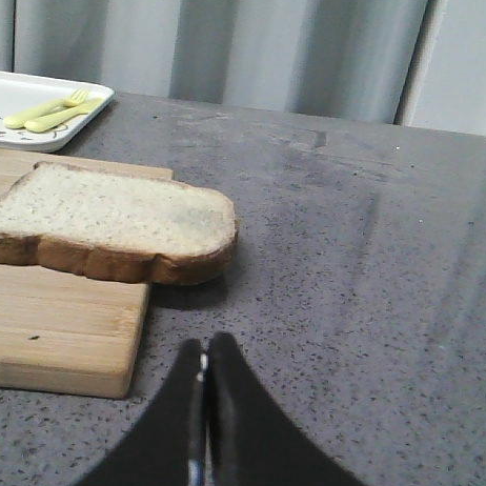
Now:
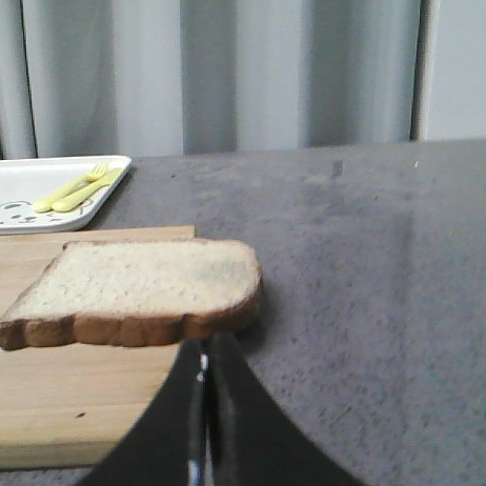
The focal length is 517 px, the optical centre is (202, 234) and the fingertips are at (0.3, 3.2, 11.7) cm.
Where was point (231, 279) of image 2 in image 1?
[207, 227]
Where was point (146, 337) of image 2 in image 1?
[113, 271]
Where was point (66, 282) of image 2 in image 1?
[35, 201]
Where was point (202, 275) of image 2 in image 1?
[178, 218]
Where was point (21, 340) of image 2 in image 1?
out of view
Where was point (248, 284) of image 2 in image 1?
[224, 235]
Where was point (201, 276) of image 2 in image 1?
[177, 219]
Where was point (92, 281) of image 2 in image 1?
[62, 205]
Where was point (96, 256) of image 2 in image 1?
[69, 180]
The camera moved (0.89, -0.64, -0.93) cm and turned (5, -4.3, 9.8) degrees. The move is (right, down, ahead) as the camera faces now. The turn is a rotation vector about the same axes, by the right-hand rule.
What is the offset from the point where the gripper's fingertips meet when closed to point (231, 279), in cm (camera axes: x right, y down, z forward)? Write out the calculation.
Same point in image 1: (207, 227)
Lens distortion: small
Without the rotation = (207, 227) rotated by (-5, 4.3, -9.8) degrees = (248, 268)
Parallax in x = 248 − 231 = 17 px
Pixels from centre = 248 − 202 = 46 px
Depth = (focal length × move right − pixels from centre × move ahead) ÷ parallax = (517 × 0.89 − 46 × (-0.93)) ÷ 17 = (460.13 − (-42.78)) ÷ 17 = 502.91 ÷ 17 = 29.6 cm
Right of the camera = (x − centre x) × depth ÷ focal length = (231 − 202) × 29.6 ÷ 517 = 1.7 cm
Down from the camera = (y − centre y) × depth ÷ focal length = (279 − 234) × 29.6 ÷ 517 = 2.6 cm
Offset = (right, down, depth) − fingertips = (1.7, 2.6, 29.6) − (0.3, 3.2, 11.7) = (1.4, -0.6, 17.9) cm
Would closing now pinch that exact spot? no
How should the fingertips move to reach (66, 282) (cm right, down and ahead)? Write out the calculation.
Same point in image 1: (35, 201)
Lens distortion: small
Without the rotation = (35, 201) rotated by (-5, 4.3, -9.8) degrees = (77, 271)
Parallax in x = 77 − 66 = 11 px
Pixels from centre = 77 − 202 = -125 px
Depth = (focal length × move right − pixels from centre × move ahead) ÷ parallax = (517 × 0.89 − (-125) × (-0.93)) ÷ 11 = (460.13 − 116.25) ÷ 11 = 343.88 ÷ 11 = 31.3 cm
Right of the camera = (x − centre x) × depth ÷ focal length = (66 − 202) × 31.3 ÷ 517 = -8.2 cm
Down from the camera = (y − centre y) × depth ÷ focal length = (282 − 234) × 31.3 ÷ 517 = 2.9 cm
Offset = (right, down, depth) − fingertips = (-8.2, 2.9, 31.3) − (0.3, 3.2, 11.7) = (-8.5, -0.3, 19.6) cm
Would closing now pinch that exact spot? no
